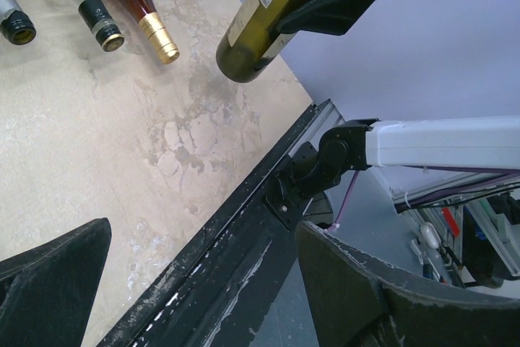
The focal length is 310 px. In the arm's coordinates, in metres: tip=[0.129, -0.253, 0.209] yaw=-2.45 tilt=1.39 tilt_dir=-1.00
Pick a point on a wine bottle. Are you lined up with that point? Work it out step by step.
Wine bottle: pixel (97, 18)
Going straight down, the gripper lands at: (88, 285)
Gap right in the image ≈ -0.062 m, after correcting for the viewing angle (in raw pixels, the point is right of the landing spot)
Gap up in the image ≈ 0.273 m
Image right, in the arm's axes = (cos(yaw), sin(yaw)) = (cos(-2.45), sin(-2.45)) = (-0.770, -0.638)
Image up, in the arm's axes = (-sin(yaw), cos(yaw)) = (0.638, -0.770)
Move = gap right · image right + gap up · image up = -0.062 · (-0.770, -0.638) + 0.273 · (0.638, -0.770) = (0.222, -0.171) m
New position = tip + move = (0.129, -0.253) + (0.222, -0.171) = (0.351, -0.424) m
Distance to move = √(0.222² + (-0.171)²) = 0.280 m
Lined up (within 0.02 m)? 0.280 ≥ 0.02, so no
